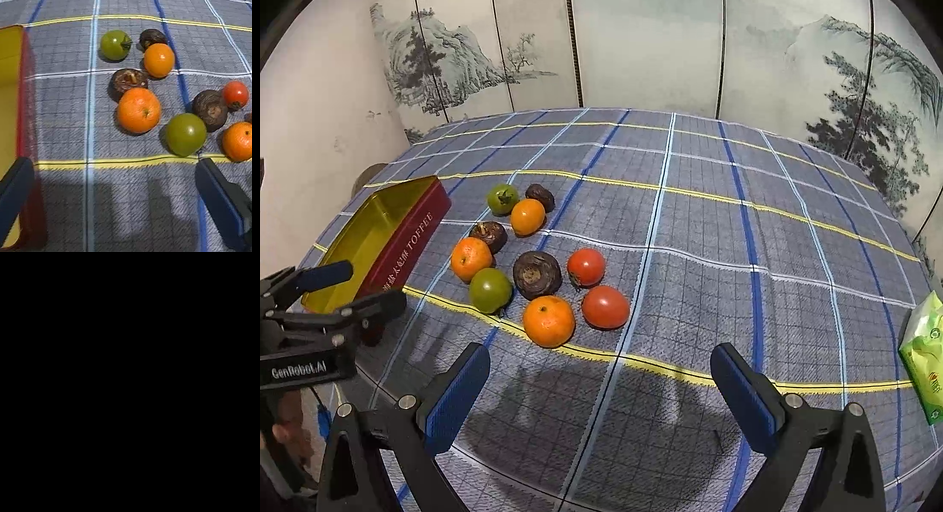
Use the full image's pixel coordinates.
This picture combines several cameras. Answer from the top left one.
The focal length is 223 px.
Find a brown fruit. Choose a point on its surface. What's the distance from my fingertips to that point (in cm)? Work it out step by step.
Where the fingertips would meet: pixel (113, 155), depth: about 13.1 cm
Brown fruit: pixel (128, 81), depth: about 21.9 cm
Ahead = object depth - fingertip depth = 21.9 - 13.1 = 8.8 cm
Right of the fingertips: about 1.5 cm
Down from the fingertips: about -5.0 cm
Total distance = sqrt(ahead^2 + right^2 + down^2) = sqrt(8.8^2 + 1.5^2 + (-5.0)^2) = 10.2 cm
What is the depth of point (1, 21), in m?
0.333
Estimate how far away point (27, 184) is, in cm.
9.3
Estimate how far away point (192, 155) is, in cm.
19.2
